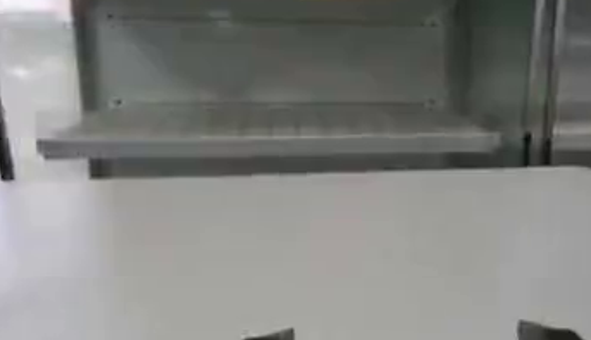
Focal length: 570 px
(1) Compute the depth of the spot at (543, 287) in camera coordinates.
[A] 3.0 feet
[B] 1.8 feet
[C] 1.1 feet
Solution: C
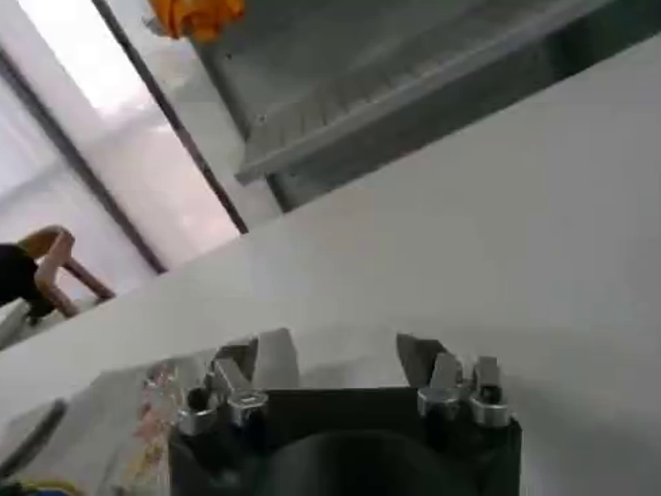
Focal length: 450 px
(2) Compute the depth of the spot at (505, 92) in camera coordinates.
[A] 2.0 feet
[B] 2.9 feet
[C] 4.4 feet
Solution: C
